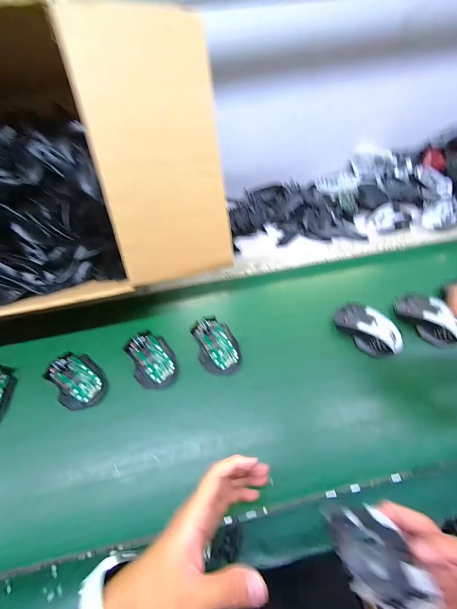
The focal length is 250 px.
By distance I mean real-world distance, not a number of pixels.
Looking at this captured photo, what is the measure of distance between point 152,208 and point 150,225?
0.026 m

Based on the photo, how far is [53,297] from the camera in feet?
1.453

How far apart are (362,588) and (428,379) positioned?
0.378 metres

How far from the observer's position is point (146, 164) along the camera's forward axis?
36.5 cm

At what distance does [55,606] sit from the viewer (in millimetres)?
290

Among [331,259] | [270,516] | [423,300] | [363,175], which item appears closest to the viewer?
[270,516]

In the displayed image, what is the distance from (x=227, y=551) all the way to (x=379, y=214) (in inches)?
28.39

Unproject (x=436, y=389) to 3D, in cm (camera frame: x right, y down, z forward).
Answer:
(35.9, 14.6, 43.3)

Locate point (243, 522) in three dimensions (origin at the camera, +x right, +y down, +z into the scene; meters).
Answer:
(0.019, 0.280, 0.322)

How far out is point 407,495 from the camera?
33.6 centimetres

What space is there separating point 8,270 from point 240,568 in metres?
0.533

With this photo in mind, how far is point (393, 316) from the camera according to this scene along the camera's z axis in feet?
1.600

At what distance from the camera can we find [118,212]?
36.8 cm

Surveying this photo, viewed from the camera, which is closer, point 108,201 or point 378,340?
point 108,201

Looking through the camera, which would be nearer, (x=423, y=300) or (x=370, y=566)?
(x=370, y=566)

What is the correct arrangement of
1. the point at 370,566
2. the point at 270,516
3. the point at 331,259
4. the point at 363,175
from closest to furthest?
the point at 370,566 → the point at 270,516 → the point at 331,259 → the point at 363,175

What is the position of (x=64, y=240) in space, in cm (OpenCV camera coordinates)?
(-30.2, -11.7, 46.3)

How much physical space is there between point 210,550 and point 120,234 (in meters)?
0.433

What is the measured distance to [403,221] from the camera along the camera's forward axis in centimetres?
60.3

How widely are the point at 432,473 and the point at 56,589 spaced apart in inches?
19.80

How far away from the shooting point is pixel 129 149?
0.347 metres

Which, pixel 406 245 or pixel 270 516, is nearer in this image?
pixel 270 516

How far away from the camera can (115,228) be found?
1.233ft
